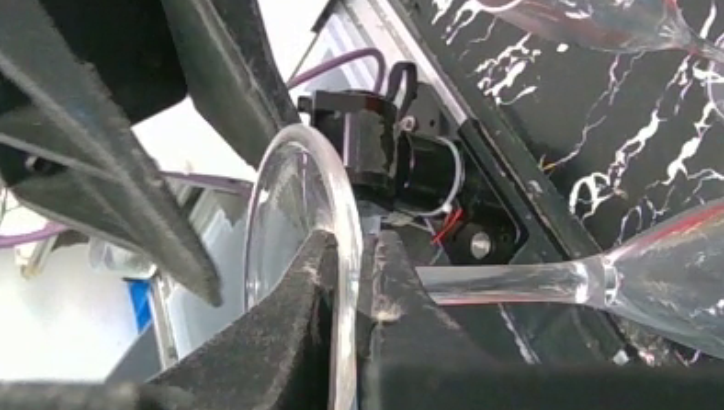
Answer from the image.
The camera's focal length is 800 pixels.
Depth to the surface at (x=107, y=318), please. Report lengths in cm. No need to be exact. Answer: About 294 cm.
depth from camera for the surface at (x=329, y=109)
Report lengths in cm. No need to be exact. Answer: About 56 cm.
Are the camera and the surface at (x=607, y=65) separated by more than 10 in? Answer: Yep.
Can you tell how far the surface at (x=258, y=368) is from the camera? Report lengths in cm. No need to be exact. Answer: About 8 cm.
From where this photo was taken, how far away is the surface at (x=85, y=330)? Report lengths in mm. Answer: About 2874 mm.
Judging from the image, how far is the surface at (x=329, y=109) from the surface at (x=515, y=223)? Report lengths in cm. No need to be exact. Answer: About 16 cm.
